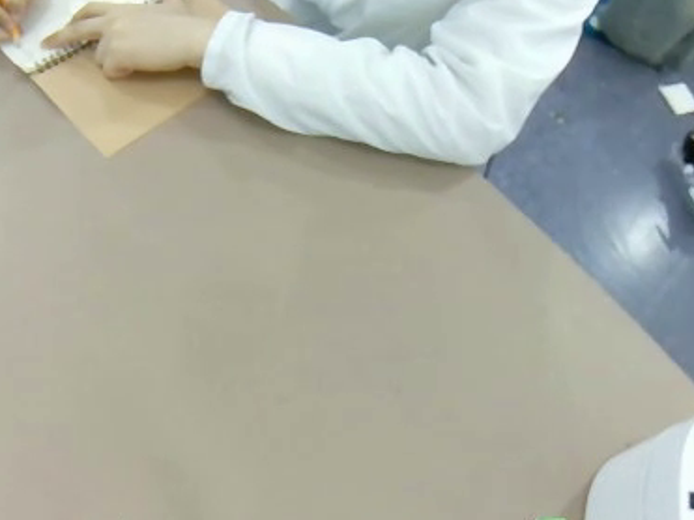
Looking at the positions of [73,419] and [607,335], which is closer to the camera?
[73,419]

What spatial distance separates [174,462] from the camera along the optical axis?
0.460 metres

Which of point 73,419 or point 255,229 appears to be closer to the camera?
point 73,419

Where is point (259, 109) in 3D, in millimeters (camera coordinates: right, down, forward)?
(-76, -133, 586)

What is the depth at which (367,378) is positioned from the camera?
510 mm

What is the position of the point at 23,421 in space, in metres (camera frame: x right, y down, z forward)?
(-0.242, 0.115, 0.457)

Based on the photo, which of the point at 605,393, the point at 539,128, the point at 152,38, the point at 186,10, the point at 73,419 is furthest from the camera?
the point at 539,128

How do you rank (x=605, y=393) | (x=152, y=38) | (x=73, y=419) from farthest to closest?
(x=152, y=38) > (x=605, y=393) > (x=73, y=419)

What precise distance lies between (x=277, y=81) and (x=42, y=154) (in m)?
0.221

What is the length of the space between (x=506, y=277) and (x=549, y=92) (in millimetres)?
1560

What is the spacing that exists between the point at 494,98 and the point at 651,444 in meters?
0.309

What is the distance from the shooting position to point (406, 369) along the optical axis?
518 millimetres

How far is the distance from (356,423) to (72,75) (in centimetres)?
42.8

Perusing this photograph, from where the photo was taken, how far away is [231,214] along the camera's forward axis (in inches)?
22.15

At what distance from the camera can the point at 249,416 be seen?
1.588 ft

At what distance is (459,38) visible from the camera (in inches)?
22.11

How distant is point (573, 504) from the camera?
1.589 feet

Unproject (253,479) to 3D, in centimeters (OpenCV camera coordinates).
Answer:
(-6.7, 15.5, 46.2)

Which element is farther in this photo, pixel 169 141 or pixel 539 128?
pixel 539 128

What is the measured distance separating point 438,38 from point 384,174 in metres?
0.131

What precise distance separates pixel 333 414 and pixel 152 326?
15.5 cm

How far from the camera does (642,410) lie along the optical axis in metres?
0.531

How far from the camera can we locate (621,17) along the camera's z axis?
1994 millimetres
